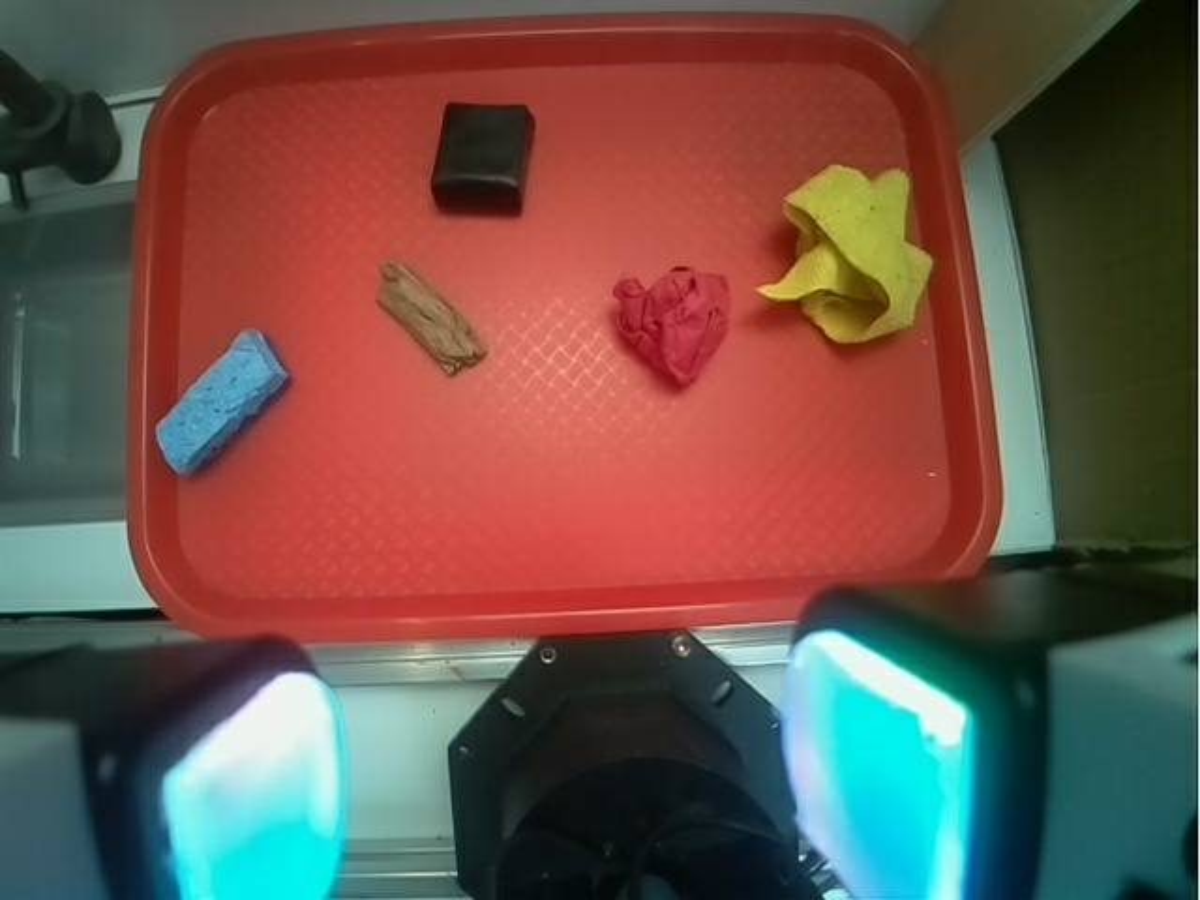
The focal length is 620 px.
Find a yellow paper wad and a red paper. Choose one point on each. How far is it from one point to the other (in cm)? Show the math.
Yellow paper wad: at (855, 254), depth ~ 26.5 cm
Red paper: at (672, 321), depth ~ 27.5 cm
Gap across the image ~ 8.4 cm
Depth gap = 27.5 - 26.5 = 1.0 cm
Distance = sqrt(gap across the image**2 + depth gap**2) = sqrt(8.4**2 + 1.0**2) = 8.5 cm
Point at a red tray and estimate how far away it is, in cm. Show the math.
Location: (561, 582)
Edge pixels: (131, 348), (977, 303)
Size in the image = sqrt((977 - 131)**2 + (348 - 303)**2) = 847 px
True size ~ 40.8 cm
Distance from the camera = focal length * true size / size in the image = 620 * 40.8 / 847 = 29.9 cm
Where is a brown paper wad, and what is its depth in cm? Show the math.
Location: (432, 314)
Edge pixels: (381, 269), (474, 365)
Size in the image = sqrt((474 - 381)**2 + (365 - 269)**2) = 134 px
True size ~ 6.5 cm
Distance from the camera = focal length * true size / size in the image = 620 * 6.5 / 134 = 30.1 cm
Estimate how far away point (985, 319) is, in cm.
30.8
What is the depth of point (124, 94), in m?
0.31
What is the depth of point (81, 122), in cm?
28.4
